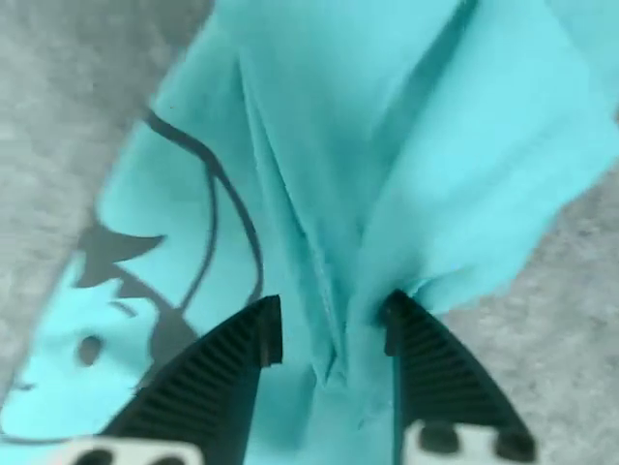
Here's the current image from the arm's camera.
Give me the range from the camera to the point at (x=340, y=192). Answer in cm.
It's 12.8 cm away.

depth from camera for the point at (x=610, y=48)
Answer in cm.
The point at (x=610, y=48) sits about 12.3 cm away.

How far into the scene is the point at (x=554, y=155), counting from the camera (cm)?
Somewhere near 12.7 cm.

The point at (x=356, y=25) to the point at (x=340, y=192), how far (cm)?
4.6 cm or so.

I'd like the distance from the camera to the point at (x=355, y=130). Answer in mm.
124 mm or so.

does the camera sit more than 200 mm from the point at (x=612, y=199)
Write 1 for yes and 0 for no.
0

